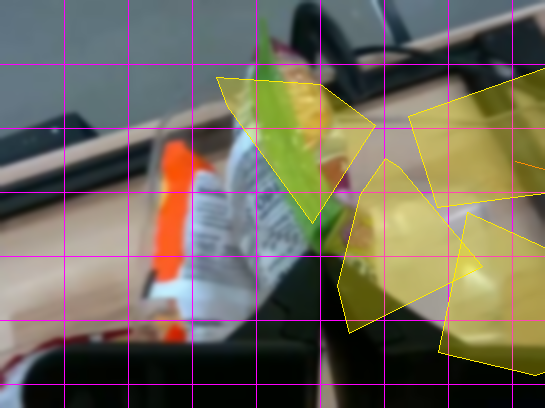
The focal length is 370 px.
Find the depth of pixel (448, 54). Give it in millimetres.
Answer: 321
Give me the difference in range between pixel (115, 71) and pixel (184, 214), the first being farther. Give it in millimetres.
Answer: 1139
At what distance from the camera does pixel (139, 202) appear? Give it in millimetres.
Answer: 302
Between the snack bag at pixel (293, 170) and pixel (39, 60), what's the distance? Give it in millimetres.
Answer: 1556
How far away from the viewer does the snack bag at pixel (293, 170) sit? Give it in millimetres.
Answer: 118
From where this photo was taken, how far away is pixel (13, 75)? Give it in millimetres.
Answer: 1322
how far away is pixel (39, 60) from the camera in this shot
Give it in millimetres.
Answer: 1336
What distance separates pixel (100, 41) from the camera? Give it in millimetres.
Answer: 1350
